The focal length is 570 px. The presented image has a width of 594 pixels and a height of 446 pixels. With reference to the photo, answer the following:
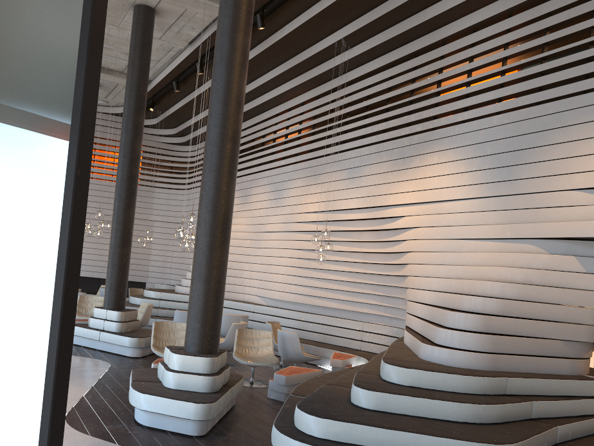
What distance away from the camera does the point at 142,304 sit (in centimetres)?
1145

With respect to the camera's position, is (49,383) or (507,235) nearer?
(49,383)

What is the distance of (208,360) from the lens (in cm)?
569

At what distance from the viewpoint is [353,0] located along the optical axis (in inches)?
345

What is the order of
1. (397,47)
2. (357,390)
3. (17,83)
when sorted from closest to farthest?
(17,83) < (357,390) < (397,47)

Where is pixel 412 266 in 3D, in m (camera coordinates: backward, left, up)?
(-8.33, -1.70, -0.65)

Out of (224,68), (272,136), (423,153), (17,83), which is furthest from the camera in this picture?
(272,136)

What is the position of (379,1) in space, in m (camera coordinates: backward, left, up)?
(-8.71, -1.21, 3.24)

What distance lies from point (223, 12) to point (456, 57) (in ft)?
12.0

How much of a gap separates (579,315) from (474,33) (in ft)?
13.7

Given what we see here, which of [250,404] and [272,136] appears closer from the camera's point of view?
[250,404]

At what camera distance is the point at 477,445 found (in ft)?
13.4

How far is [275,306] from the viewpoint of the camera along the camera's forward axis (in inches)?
475

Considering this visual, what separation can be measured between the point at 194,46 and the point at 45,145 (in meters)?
11.1

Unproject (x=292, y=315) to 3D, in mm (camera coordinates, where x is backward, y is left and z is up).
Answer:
(-11449, 98, -1876)

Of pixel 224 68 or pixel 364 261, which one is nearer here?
pixel 224 68

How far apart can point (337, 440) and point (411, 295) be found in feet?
13.4

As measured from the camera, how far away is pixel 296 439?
428 centimetres

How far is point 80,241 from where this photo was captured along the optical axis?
133 cm

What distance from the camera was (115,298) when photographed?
9.71 metres

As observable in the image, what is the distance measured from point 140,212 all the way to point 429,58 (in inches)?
459

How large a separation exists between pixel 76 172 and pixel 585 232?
5822mm

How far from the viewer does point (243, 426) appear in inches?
229
